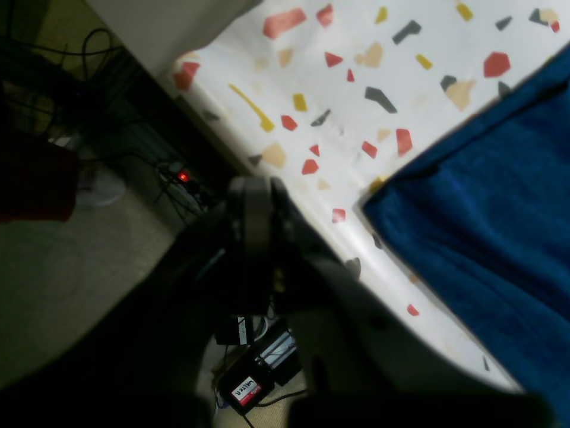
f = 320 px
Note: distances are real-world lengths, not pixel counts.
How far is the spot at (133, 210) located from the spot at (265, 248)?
Around 0.969 meters.
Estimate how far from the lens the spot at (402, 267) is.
Around 0.176 meters.
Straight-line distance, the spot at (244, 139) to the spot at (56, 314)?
Around 1.126 meters.
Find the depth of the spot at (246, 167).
Around 0.154 meters.
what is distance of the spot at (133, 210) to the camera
Around 0.949 meters.
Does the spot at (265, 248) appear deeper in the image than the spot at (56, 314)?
No.
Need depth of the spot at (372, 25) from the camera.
Around 0.169 meters.
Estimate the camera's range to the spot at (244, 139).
Around 0.150 meters.
